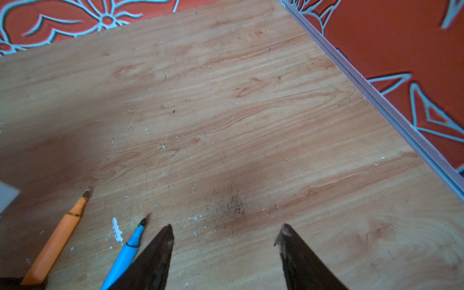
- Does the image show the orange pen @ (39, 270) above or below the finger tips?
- Below
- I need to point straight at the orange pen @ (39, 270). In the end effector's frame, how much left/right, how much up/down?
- 19.0 centimeters to the left; 9.9 centimeters down
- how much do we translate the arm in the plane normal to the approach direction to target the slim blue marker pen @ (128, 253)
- 9.9 centimeters to the left; 8.4 centimeters down
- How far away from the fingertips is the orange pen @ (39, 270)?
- Roughly 21.7 centimeters
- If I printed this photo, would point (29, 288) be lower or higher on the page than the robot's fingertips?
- Lower
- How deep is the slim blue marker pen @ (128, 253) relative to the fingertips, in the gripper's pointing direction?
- Roughly 3.9 centimeters
